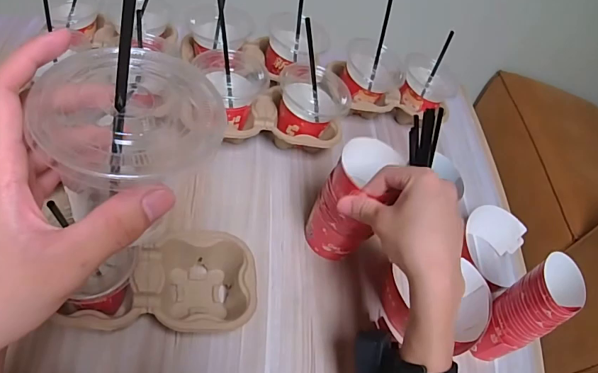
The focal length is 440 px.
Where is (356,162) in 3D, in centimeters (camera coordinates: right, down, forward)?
(5.8, -2.4, 43.1)

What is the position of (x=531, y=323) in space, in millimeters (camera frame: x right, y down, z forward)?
(266, 145, 419)

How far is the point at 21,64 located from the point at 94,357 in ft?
1.048

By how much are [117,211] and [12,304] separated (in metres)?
0.064

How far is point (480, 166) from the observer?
714 mm

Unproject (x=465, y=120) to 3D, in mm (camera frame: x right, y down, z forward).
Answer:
(318, -122, 772)

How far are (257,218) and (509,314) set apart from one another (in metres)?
0.323

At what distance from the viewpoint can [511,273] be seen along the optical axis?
1.950 feet

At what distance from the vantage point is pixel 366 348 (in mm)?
380

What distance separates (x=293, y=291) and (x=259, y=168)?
0.171 m

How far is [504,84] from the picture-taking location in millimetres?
1764

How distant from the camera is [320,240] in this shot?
1.640 feet

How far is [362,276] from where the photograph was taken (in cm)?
52.4

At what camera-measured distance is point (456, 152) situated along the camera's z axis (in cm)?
72.1

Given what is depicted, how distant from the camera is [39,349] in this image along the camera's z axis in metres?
0.360

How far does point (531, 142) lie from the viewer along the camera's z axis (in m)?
1.593
